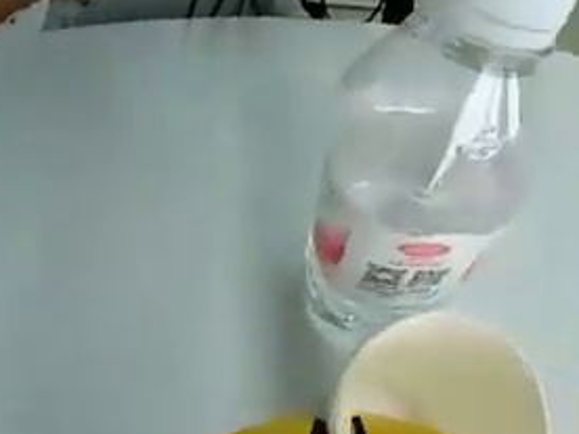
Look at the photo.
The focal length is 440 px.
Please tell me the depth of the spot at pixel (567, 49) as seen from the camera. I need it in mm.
Around 1896 millimeters.
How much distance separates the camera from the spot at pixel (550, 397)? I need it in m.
Around 0.184 meters.
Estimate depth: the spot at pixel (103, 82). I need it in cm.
Around 29.3 centimeters.
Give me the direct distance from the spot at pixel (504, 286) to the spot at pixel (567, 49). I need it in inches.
Around 92.3 inches.
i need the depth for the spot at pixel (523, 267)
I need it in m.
Around 0.228 meters.
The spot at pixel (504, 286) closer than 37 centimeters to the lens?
Yes.
